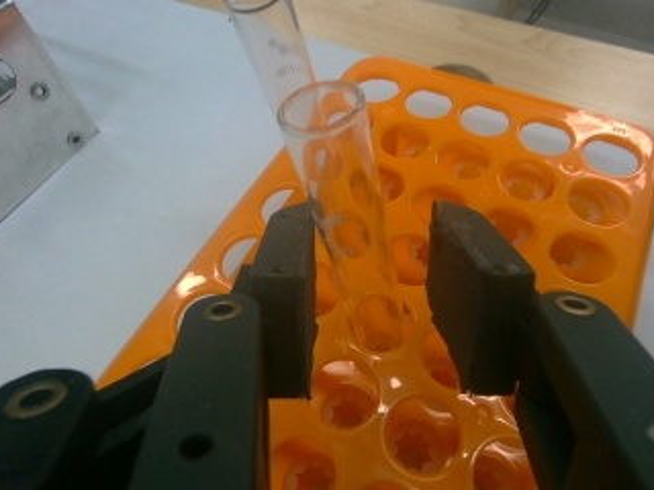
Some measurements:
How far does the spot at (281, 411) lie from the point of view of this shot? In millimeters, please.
114 millimetres
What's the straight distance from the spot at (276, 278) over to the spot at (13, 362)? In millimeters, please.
164 millimetres
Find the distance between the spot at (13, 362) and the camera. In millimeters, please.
181 millimetres
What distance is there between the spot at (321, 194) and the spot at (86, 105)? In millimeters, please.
242 millimetres
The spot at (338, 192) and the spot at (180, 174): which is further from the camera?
the spot at (180, 174)
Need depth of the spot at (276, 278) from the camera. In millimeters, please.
74 millimetres
